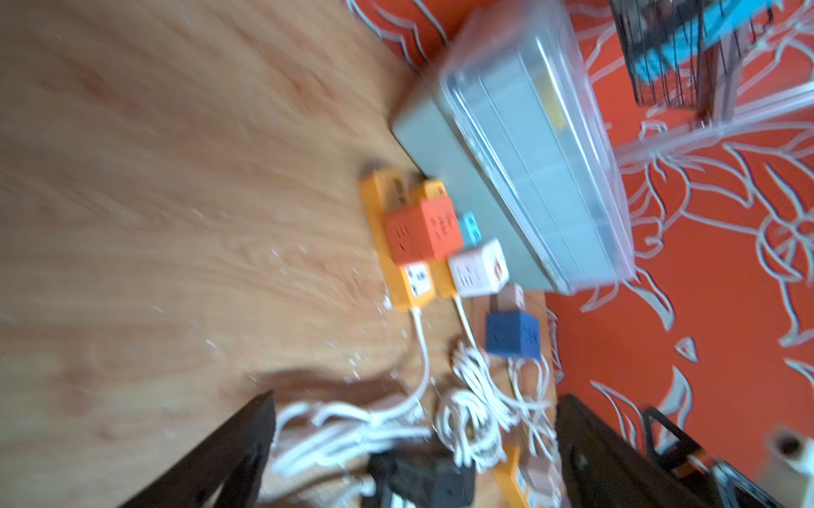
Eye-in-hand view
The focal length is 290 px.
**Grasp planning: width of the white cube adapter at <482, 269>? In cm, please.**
approximately 7.4 cm

